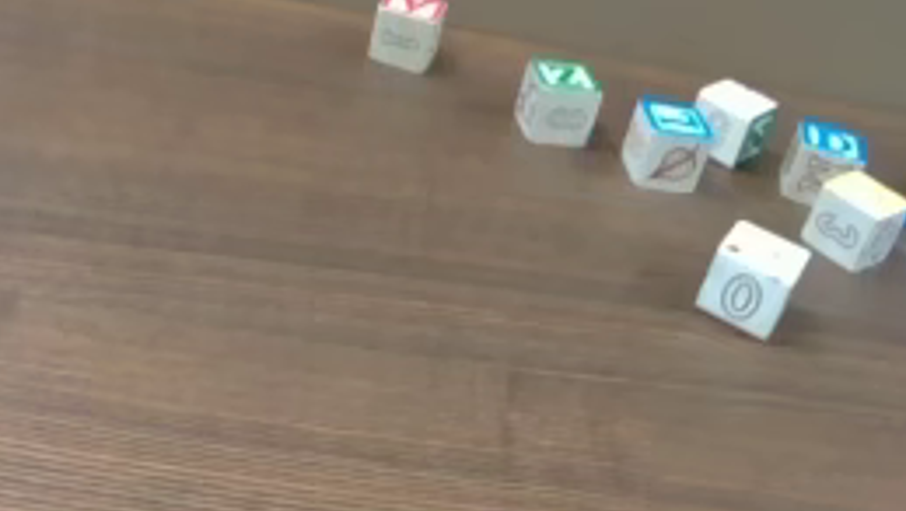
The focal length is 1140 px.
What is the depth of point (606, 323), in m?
0.426
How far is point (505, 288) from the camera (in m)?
0.430
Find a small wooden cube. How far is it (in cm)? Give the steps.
Location: (757, 267)
Edge pixels: (728, 323), (772, 235)
Apparent span = √((772 - 728)² + (323 - 235)²) = 98 px
True span ≈ 3.8 cm
Depth = focal length × true span / apparent span = 1140 × 3.8 / 98 = 44.2 cm
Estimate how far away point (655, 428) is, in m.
0.380
